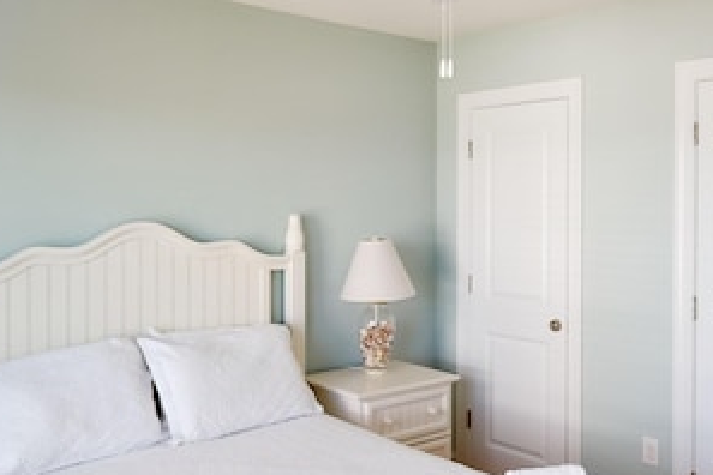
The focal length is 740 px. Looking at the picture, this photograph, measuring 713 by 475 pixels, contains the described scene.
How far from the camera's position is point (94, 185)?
2797mm

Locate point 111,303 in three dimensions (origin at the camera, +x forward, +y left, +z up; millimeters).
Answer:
(2794, 963, -255)

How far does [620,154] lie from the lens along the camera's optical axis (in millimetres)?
3425

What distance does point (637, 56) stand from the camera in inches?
131

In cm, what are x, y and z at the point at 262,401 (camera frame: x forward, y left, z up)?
(281, 37, -62)

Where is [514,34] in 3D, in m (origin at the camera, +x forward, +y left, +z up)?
(3.77, -0.77, 1.03)

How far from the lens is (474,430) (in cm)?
404

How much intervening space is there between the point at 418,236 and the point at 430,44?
1068 millimetres

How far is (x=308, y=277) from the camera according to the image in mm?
3598

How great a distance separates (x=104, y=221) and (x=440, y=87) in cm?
210

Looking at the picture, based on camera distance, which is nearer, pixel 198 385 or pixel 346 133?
pixel 198 385

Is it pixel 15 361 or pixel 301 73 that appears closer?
pixel 15 361

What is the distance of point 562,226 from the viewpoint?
11.9ft

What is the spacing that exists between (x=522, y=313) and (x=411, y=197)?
2.70 ft

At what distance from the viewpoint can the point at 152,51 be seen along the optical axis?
294 centimetres

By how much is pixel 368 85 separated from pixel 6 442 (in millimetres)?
2433

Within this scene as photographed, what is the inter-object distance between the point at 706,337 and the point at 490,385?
111 cm

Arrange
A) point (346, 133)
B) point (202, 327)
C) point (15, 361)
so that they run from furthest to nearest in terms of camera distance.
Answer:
point (346, 133) → point (202, 327) → point (15, 361)

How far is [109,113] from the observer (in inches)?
111

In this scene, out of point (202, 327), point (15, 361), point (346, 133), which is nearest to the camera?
point (15, 361)

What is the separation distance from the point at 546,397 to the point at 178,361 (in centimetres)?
190

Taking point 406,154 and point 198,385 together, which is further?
point 406,154

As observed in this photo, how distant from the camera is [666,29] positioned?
323cm
